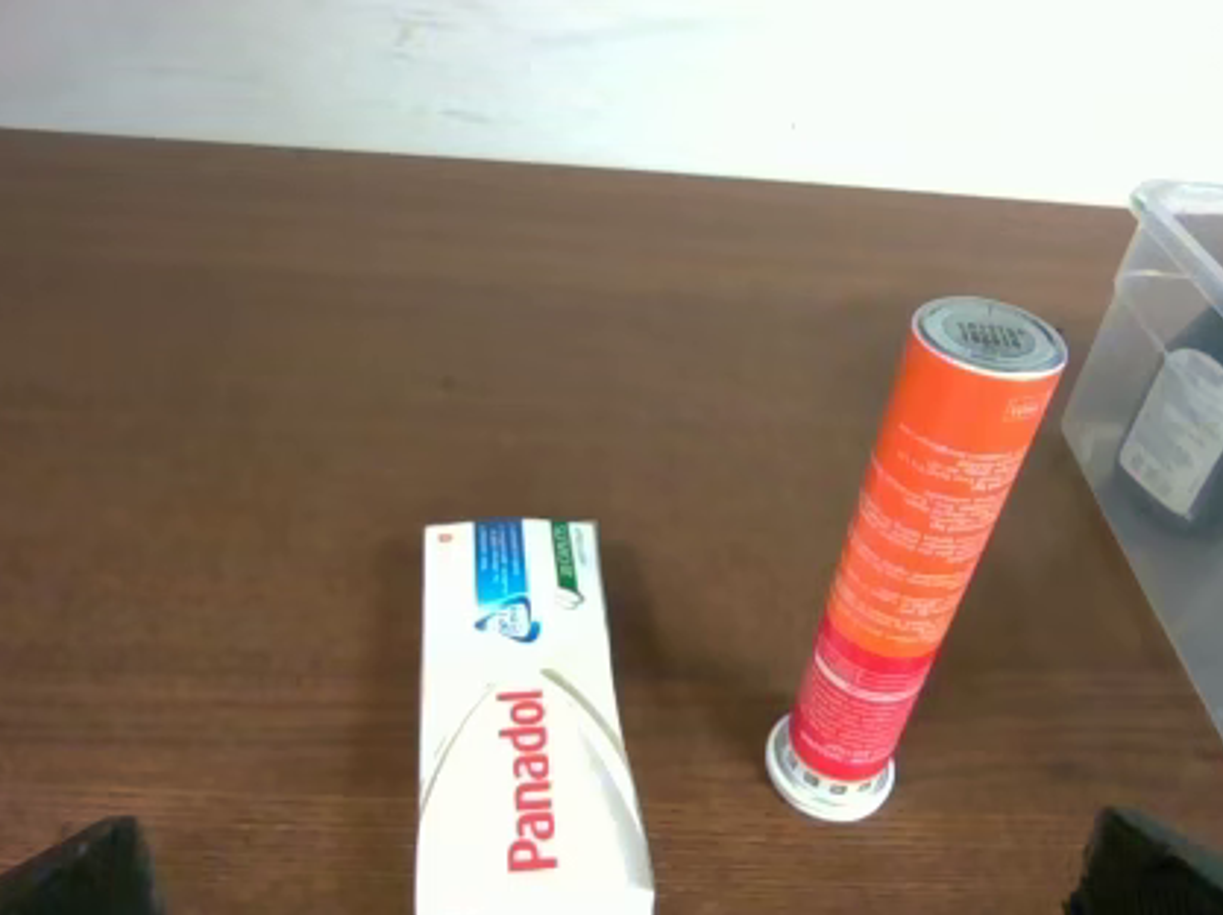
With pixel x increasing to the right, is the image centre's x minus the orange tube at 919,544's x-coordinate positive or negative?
Negative.

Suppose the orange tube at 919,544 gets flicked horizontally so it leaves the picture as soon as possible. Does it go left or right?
Right.

